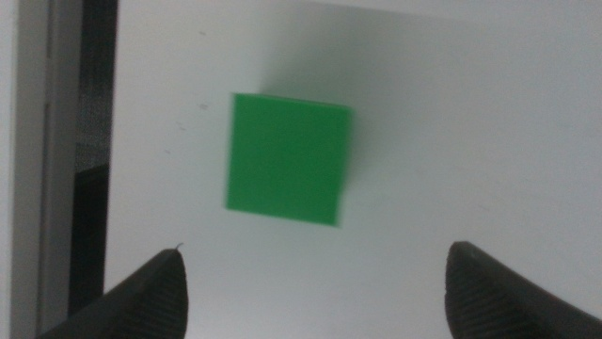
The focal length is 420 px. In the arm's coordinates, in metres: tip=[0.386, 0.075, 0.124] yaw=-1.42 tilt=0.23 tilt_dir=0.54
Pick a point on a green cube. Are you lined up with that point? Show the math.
Green cube: pixel (289, 157)
Where the gripper would land: (327, 209)
Error right in the picture ≈ -0.016 m
Error up in the picture ≈ 0.024 m
Picture right, in the arm's axes = (cos(yaw), sin(yaw)) = (cos(-1.42), sin(-1.42)) = (0.150, -0.989)
Picture up, in the arm's axes = (-sin(yaw), cos(yaw)) = (0.989, 0.150)
Move = error right * picture right + error up * picture up = -0.016 * (0.150, -0.989) + 0.024 * (0.989, 0.150) = (0.021, 0.019) m
New position = tip + move = (0.386, 0.075) + (0.021, 0.019) = (0.407, 0.094) m
Distance to move = sqrt(0.021^2 + 0.019^2) = 0.028 m
Lined up (within 0.02 m)? 0.028 >= 0.02, so no
